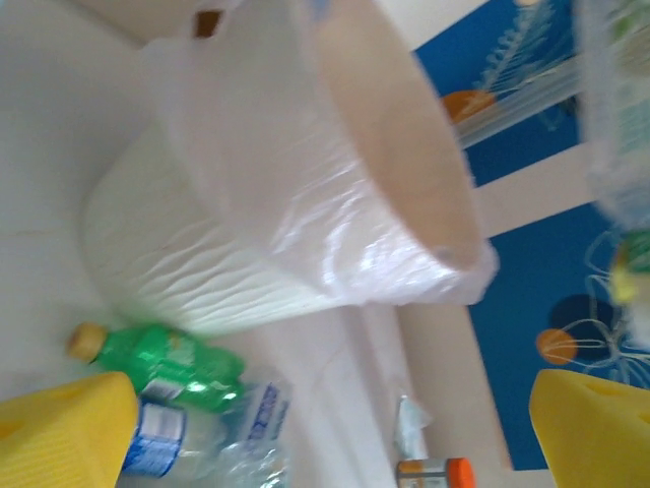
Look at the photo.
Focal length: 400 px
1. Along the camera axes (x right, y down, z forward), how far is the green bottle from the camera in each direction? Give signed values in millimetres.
(-132, 105, 338)
